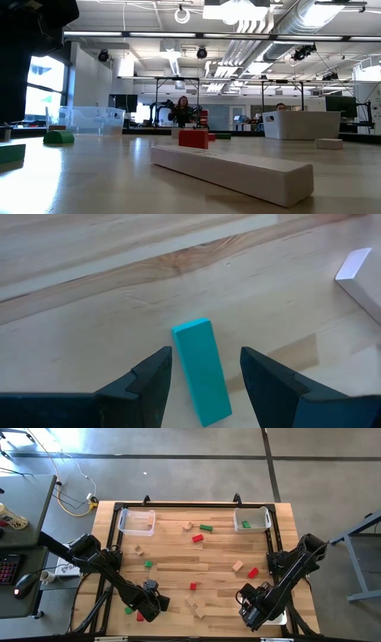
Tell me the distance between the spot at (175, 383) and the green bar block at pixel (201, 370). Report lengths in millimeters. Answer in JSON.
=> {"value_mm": 26}
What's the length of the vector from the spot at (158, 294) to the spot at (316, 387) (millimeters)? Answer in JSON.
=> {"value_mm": 99}
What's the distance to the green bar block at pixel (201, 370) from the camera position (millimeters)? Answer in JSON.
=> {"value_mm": 129}
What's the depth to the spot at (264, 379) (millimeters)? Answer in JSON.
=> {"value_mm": 78}
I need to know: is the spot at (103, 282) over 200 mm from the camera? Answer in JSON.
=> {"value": false}
